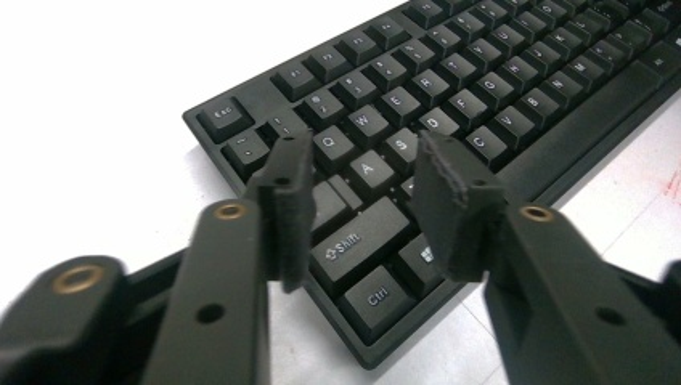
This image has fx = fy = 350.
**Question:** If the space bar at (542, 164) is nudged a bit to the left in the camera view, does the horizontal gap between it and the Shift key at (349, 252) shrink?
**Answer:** yes

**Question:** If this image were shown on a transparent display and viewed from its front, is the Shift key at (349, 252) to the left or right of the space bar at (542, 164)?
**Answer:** left

